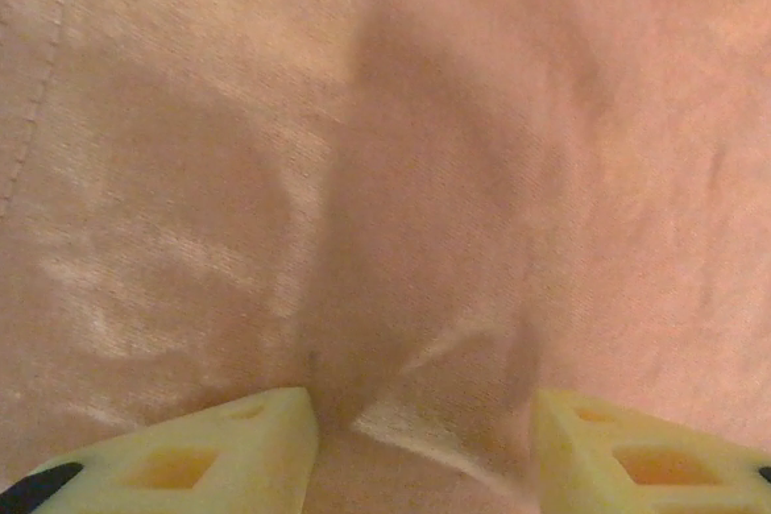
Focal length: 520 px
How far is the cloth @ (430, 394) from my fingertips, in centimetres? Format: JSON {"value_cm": 0.5}
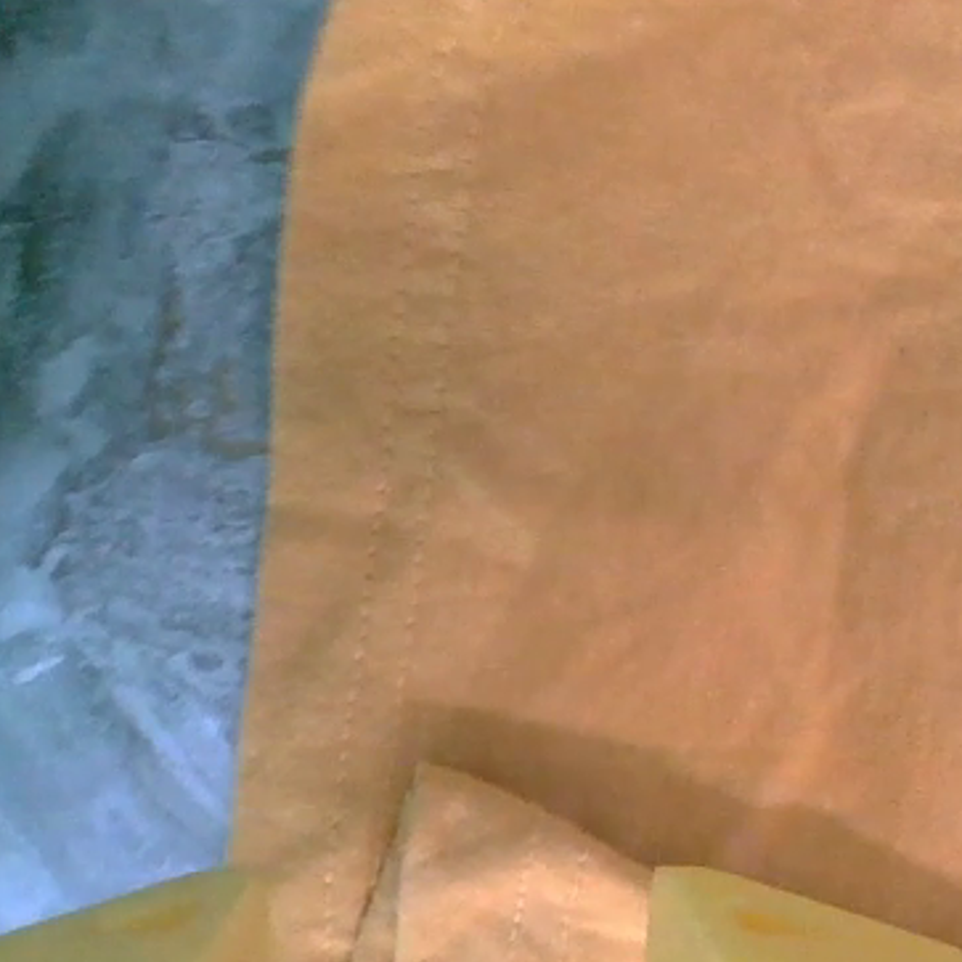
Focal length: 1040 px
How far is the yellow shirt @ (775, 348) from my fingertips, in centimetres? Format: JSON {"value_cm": 8.0}
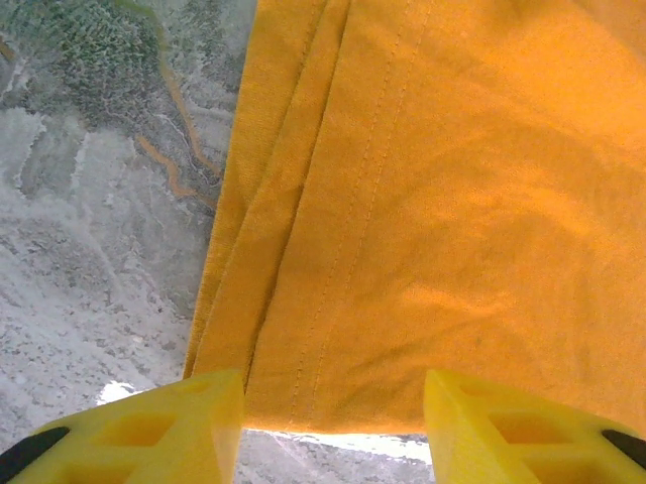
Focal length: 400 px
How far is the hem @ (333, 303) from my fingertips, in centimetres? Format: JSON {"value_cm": 3.2}
